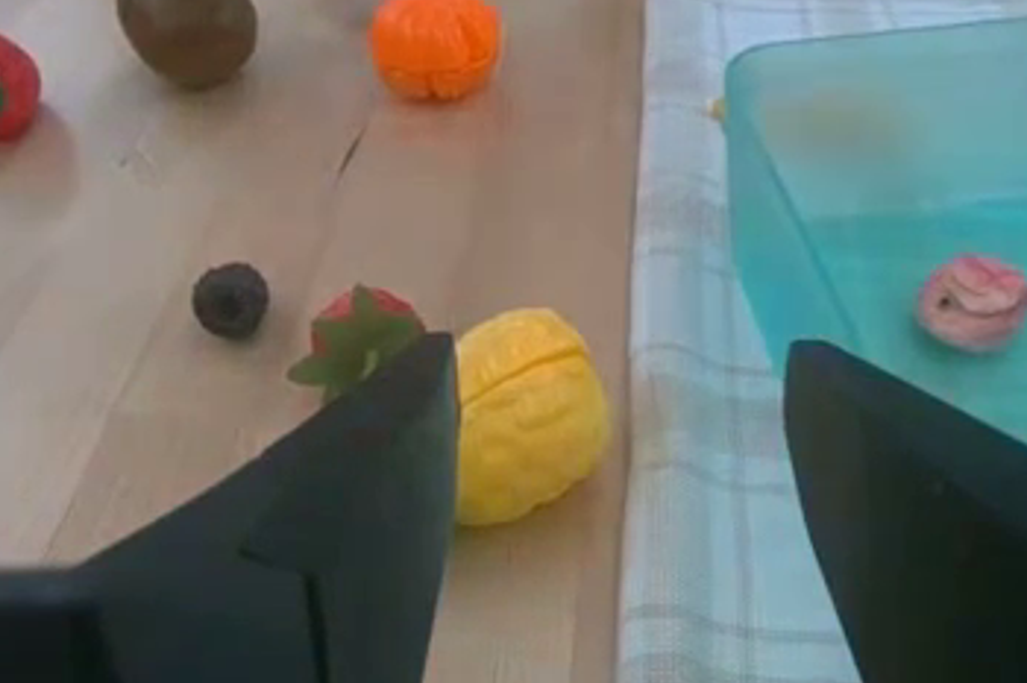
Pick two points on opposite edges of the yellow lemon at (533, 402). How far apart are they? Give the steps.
Physical size ≈ 5.0 cm
Edge pixels: (531, 509), (535, 310)
Size in the image = √((535 − 531)² + (509 − 310)²) = 199 px
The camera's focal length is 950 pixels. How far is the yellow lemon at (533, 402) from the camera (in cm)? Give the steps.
Depth = focal length × physical size ÷ size in the image = 950 × 5.0 ÷ 199 = 23.9 cm
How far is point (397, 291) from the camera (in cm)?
31.1
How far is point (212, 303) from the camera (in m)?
0.29
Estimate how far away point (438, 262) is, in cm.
32.1
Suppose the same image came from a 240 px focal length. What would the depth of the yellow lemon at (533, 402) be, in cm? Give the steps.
Depth = focal length × physical size ÷ size in the image = 240 × 5.0 ÷ 199 = 6.0 cm
